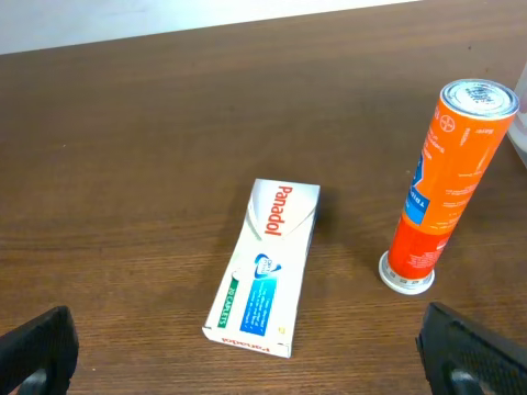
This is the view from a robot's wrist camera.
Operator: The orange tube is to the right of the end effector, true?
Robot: Yes
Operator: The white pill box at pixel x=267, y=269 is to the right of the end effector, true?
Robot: Yes
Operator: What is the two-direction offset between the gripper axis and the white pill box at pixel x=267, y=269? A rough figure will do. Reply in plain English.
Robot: Move 11mm to the right and 64mm down.
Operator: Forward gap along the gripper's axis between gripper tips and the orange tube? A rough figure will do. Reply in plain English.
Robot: Close to 75mm.
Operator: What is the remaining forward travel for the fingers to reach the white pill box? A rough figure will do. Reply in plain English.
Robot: I'd say 108mm.
